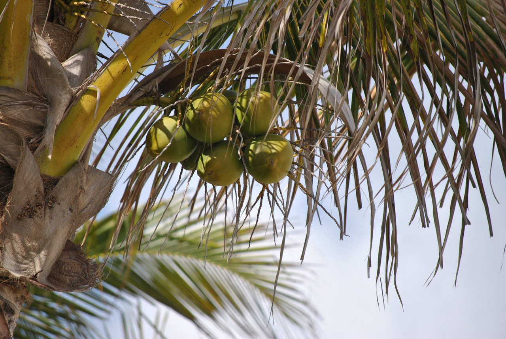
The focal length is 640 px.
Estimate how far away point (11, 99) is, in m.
2.488
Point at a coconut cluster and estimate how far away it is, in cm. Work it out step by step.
Position in the image: (213, 132)
Opposite edges: (146, 135), (288, 141)
Size in pixels = √((288 - 146)² + (141 - 135)²) = 142 px
Real size ≈ 55.4 cm
Depth = focal length · real size / size in pixels = 640 · 55.4 / 142 = 249.7 cm
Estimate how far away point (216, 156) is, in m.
2.471
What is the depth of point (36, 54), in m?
2.580
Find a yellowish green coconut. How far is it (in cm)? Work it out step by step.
Position in the image: (209, 118)
Opposite edges: (195, 138), (225, 96)
Size in pixels = √((225 - 195)² + (138 - 96)²) = 52 px
Real size ≈ 19.9 cm
Depth = focal length · real size / size in pixels = 640 · 19.9 / 52 = 244.9 cm
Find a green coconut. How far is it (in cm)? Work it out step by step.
Position in the image: (165, 137)
Opposite edges: (149, 129), (191, 152)
Size in pixels = √((191 - 149)² + (152 - 129)²) = 48 px
Real size ≈ 19.1 cm
Depth = focal length · real size / size in pixels = 640 · 19.1 / 48 = 254.7 cm
